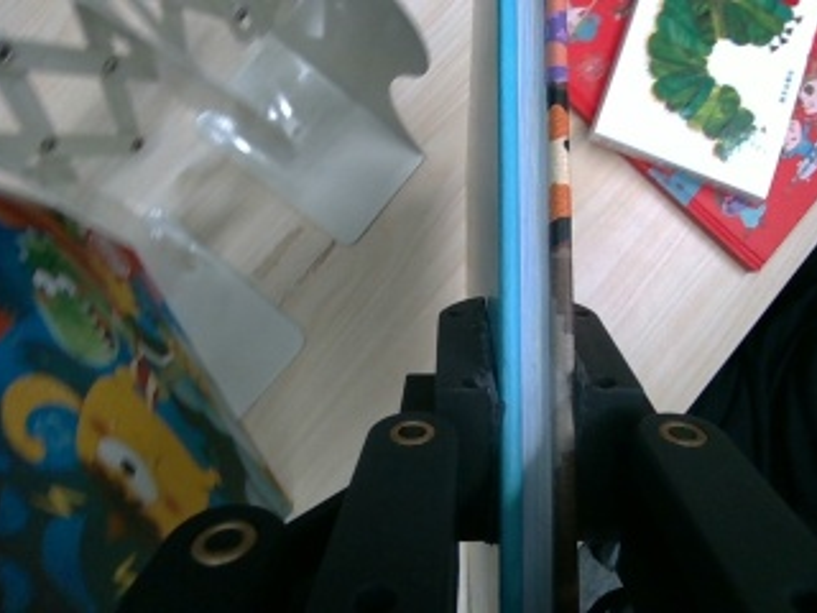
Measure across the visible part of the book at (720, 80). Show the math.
Actual size ≈ 12.5 cm
Endpoints: (621, 50), (792, 102)
Size in pixels = √((792 − 621)² + (102 − 50)²) = 179 px
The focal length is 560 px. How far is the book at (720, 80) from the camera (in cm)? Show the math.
Depth = focal length × actual size / size in pixels = 560 × 12.5 / 179 = 39.1 cm
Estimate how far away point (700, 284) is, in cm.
39.7
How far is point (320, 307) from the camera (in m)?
0.375
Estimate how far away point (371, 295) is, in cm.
37.8
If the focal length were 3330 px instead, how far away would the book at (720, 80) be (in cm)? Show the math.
Depth = focal length × actual size / size in pixels = 3330 × 12.5 / 179 = 232.5 cm
